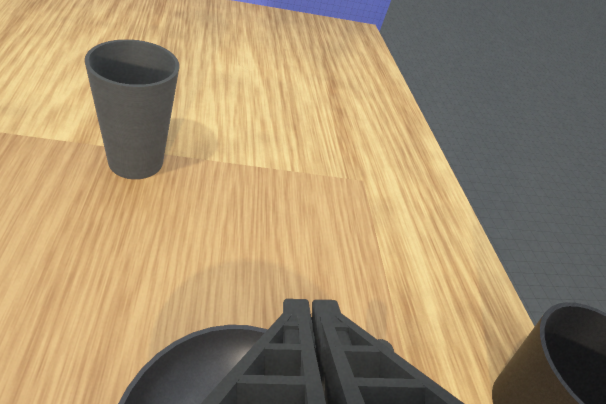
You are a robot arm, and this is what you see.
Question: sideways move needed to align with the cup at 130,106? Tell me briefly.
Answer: It's 12.7 cm to the left.

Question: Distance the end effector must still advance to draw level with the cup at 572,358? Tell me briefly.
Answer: That'd be 17.3 cm.

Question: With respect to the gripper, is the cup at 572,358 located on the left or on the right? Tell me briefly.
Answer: Right for the cup at 572,358.

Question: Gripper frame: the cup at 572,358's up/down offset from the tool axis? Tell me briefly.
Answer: Roughly 9.9 cm down.

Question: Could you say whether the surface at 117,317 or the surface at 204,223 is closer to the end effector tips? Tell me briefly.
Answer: I'd say the surface at 117,317.

